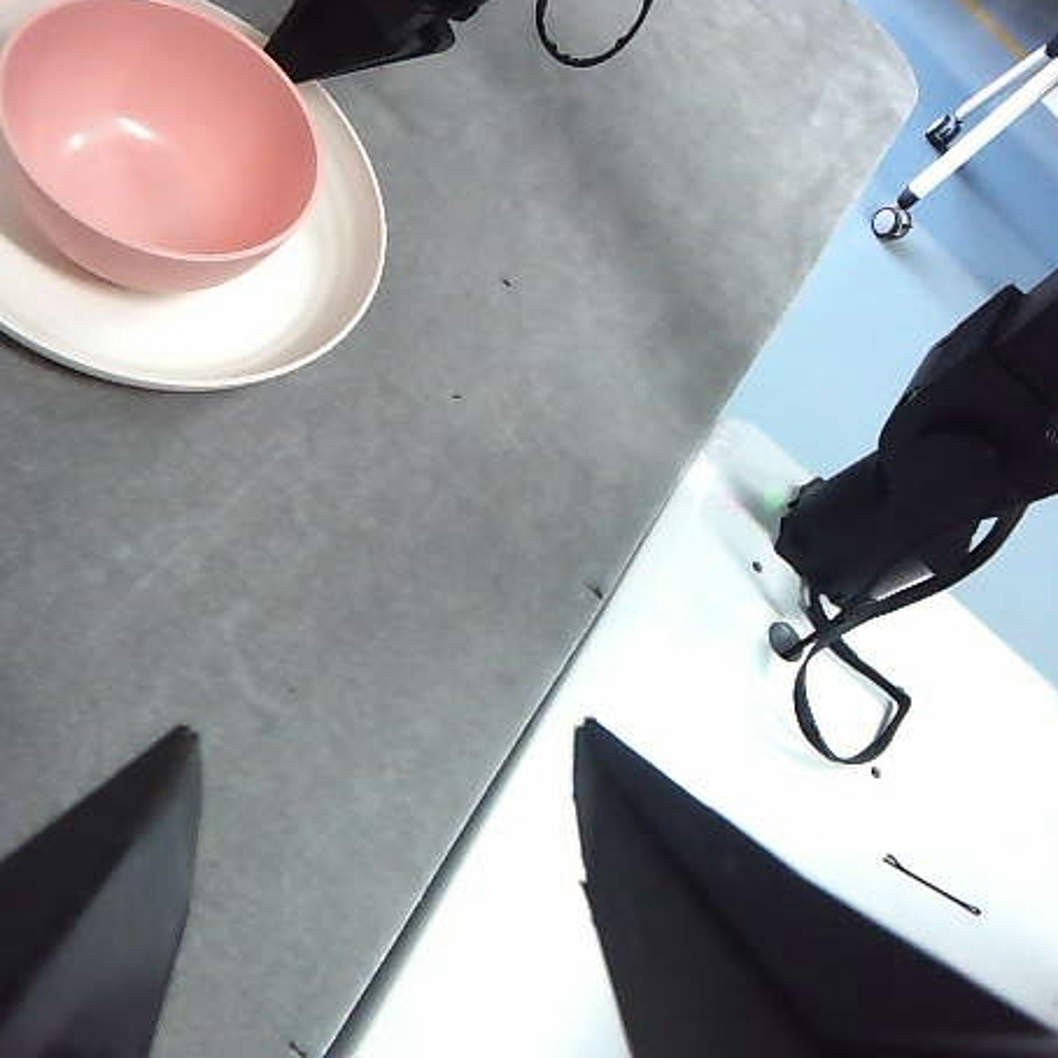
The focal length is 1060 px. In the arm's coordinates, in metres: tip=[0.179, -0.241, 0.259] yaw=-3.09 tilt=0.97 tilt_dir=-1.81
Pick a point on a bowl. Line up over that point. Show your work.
Bowl: at (157, 136)
Spot straight below the gripper: (83, 1002)
Gap right in the picture ≈ -0.021 m, after correcting for the viewing angle (in raw pixels, the point is right of the landing spot)
Gap up in the picture ≈ 0.332 m
Picture right, in the arm's axes = (cos(yaw), sin(yaw)) = (cos(-3.09), sin(-3.09)) = (-0.999, -0.052)
Picture up, in the arm's axes = (-sin(yaw), cos(yaw)) = (0.052, -0.999)
Move = gap right × picture right + gap up × picture up = -0.021 × (-0.999, -0.052) + 0.332 × (0.052, -0.999) = (0.038, -0.331) m
Goal = tip + move = (0.179, -0.241) + (0.038, -0.331) = (0.217, -0.572) m
Length of the move = √(0.038² + (-0.331)²) = 0.333 m
Lined up before moving (within 0.02 m)? 0.333 ≥ 0.02, so no
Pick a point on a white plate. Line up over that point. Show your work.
White plate: at (276, 318)
Spot straight below the gripper: (83, 1002)
Gap right in the picture ≈ 0.040 m
Gap up in the picture ≈ 0.263 m
Picture right, in the arm's axes = (cos(yaw), sin(yaw)) = (cos(-3.09), sin(-3.09)) = (-0.999, -0.052)
Picture up, in the arm's axes = (-sin(yaw), cos(yaw)) = (0.052, -0.999)
Move = gap right × picture right + gap up × picture up = 0.040 × (-0.999, -0.052) + 0.263 × (0.052, -0.999) = (-0.026, -0.265) m
Goal = tip + move = (0.179, -0.241) + (-0.026, -0.265) = (0.153, -0.506) m
Length of the move = √((-0.026)² + (-0.265)²) = 0.266 m
Lined up before moving (within 0.02 m)? 0.266 ≥ 0.02, so no
